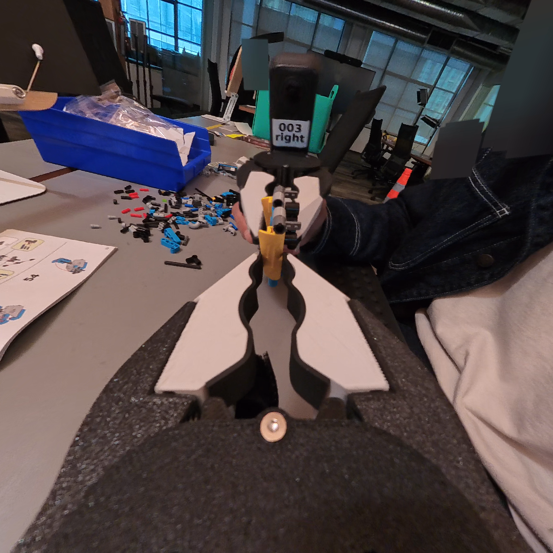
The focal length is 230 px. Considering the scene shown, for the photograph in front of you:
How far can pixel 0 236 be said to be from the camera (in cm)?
28.1

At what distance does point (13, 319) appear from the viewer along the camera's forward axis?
0.647ft

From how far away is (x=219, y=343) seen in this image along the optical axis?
76 millimetres

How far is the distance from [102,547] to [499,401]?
1.179 feet

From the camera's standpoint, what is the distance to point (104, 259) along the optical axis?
29.1 cm

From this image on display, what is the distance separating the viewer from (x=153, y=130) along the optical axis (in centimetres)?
49.0

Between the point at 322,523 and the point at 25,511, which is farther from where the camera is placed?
the point at 25,511

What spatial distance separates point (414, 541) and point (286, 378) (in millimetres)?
199

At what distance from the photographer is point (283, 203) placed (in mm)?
138

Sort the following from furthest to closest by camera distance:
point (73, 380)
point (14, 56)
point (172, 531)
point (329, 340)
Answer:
point (14, 56), point (73, 380), point (329, 340), point (172, 531)

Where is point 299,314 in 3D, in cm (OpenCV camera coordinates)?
(1.0, 1.7, 10.2)

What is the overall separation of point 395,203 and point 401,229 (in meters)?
0.062

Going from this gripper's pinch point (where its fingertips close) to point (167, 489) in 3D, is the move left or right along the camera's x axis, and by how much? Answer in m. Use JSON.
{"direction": "left", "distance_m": 0.020}

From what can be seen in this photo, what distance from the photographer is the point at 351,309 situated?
9.0 centimetres

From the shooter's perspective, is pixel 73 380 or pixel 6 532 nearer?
pixel 6 532

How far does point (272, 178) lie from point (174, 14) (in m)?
7.129

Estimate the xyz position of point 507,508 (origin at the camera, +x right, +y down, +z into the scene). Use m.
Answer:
(0.225, 0.227, 0.227)

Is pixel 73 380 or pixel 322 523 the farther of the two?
pixel 73 380

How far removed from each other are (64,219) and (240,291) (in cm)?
39.1

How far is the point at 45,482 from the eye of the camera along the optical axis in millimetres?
140

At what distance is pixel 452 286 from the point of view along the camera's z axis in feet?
1.073

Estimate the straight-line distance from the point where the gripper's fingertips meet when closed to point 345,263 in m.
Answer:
0.269

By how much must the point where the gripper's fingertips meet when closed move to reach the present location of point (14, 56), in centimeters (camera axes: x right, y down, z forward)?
(-33.8, -27.0, 14.6)

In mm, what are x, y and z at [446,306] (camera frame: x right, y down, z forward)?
(246, 44, 336)

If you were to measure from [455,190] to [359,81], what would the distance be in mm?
5956

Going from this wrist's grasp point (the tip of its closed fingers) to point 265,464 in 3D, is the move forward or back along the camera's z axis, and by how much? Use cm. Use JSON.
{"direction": "back", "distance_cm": 10.7}

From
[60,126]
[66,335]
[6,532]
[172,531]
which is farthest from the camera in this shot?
[60,126]
